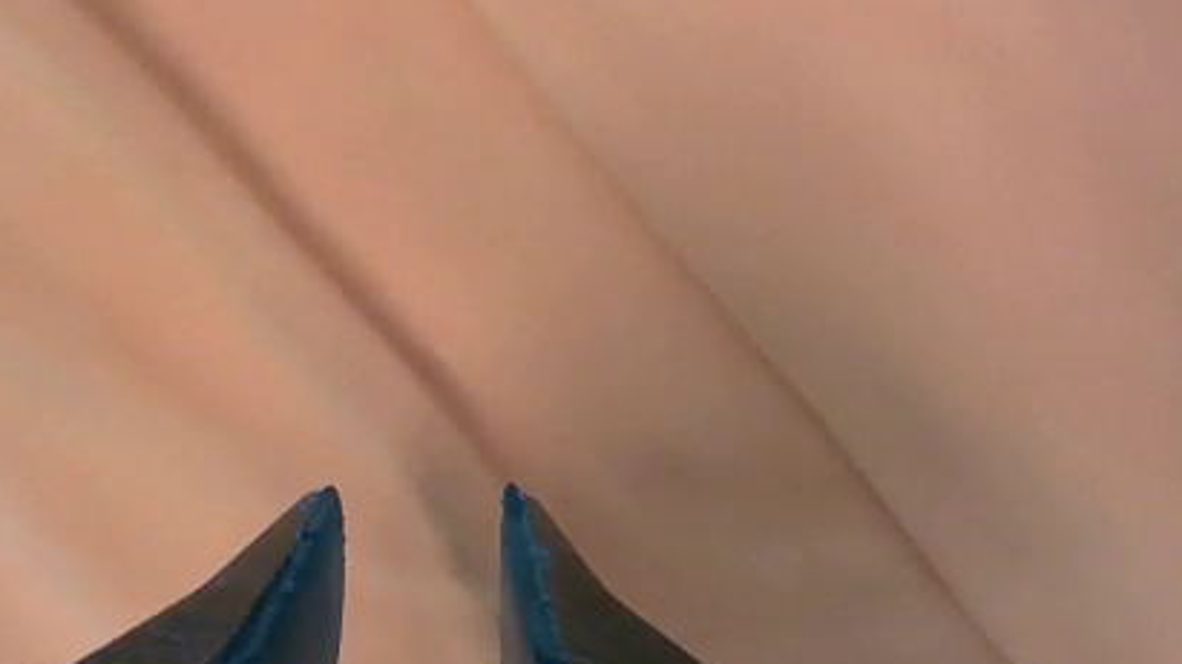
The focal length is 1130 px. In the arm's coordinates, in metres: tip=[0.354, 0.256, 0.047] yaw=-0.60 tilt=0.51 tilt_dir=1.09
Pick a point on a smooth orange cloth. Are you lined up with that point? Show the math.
Smooth orange cloth: at (93, 125)
Where the gripper would land: (435, 435)
Offset right in the image ≈ -0.047 m
Offset up in the image ≈ 0.048 m
Image right, in the arm's axes = (cos(yaw), sin(yaw)) = (cos(-0.60), sin(-0.60)) = (0.825, -0.565)
Image up, in the arm's axes = (-sin(yaw), cos(yaw)) = (0.565, 0.825)
Move = offset right × image right + offset up × image up = -0.047 × (0.825, -0.565) + 0.048 × (0.565, 0.825) = (-0.012, 0.066) m
Target = tip + move = (0.354, 0.256) + (-0.012, 0.066) = (0.342, 0.322) m
Length of the move = √((-0.012)² + 0.066²) = 0.067 m
Lined up (within 0.02 m)? 0.067 ≥ 0.02, so no
